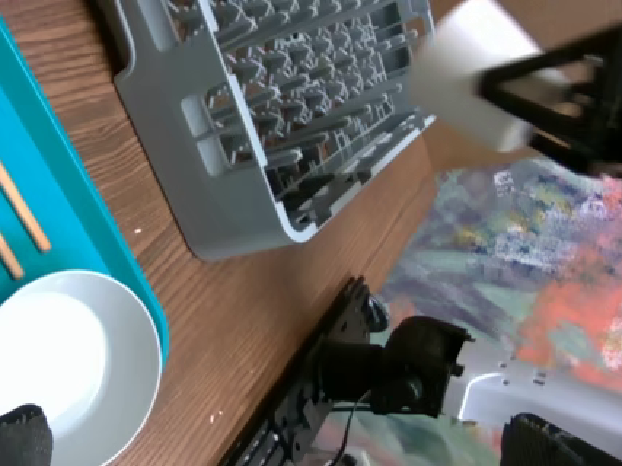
- For the next grasp on the white bowl at column 64, row 356, shift left or shift right?
= left
- How far is the grey dish rack at column 274, row 118 from the end of the gripper fingers, in cm? Round it. Digits only.
= 43
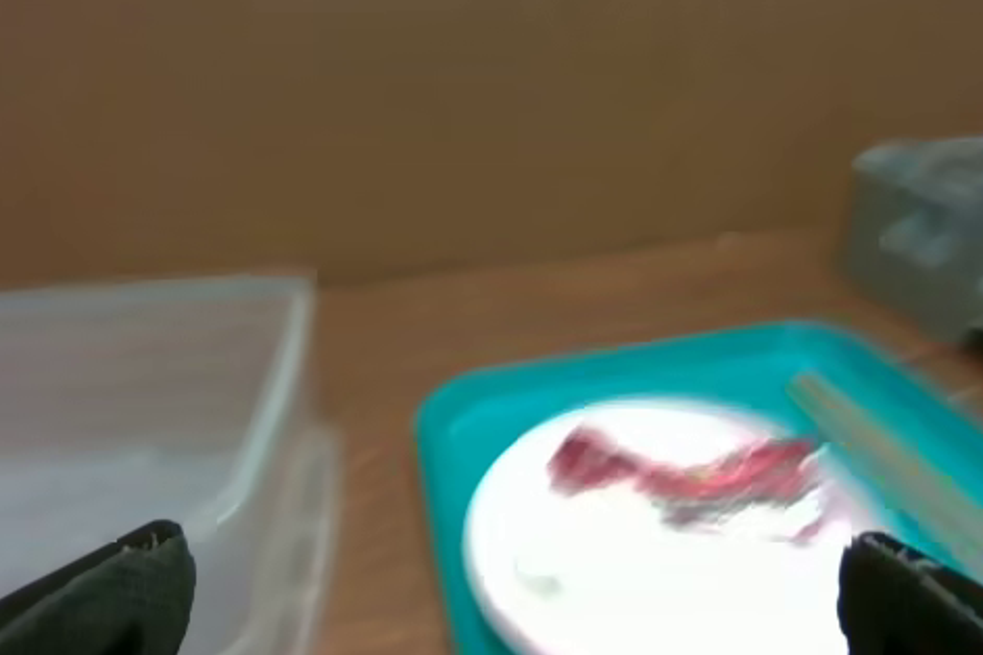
- For the next grasp on the white plate at column 645, row 608, shift left or shift right?
= right
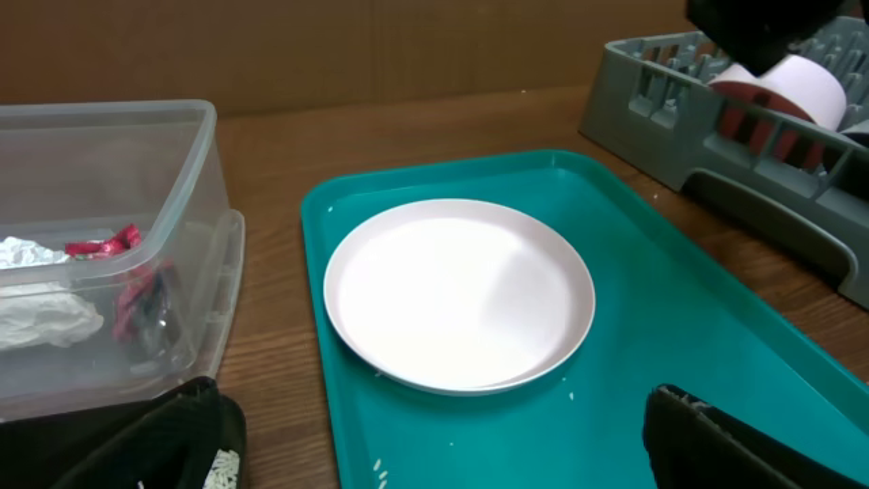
- For the next grasp on the white plate at column 459, row 291, shift left or shift right?
= right
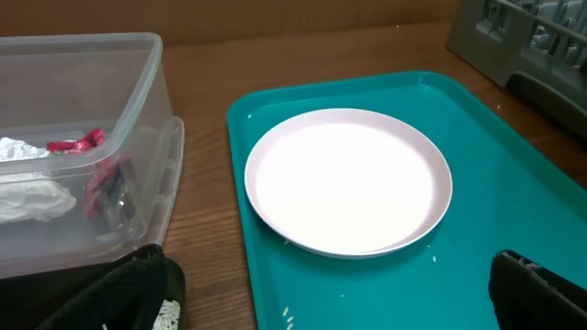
- For the next grasp on the white plate at column 348, row 179, shift left or shift right?
= right
